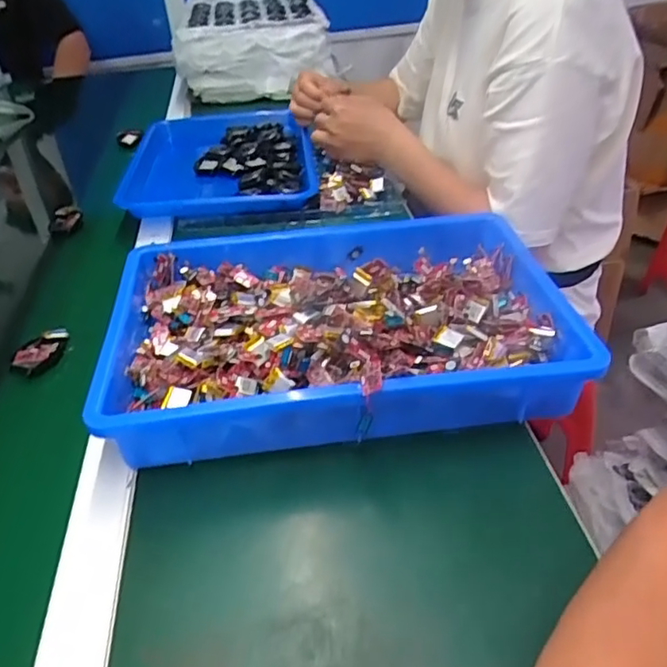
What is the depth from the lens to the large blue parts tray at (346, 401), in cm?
53.2
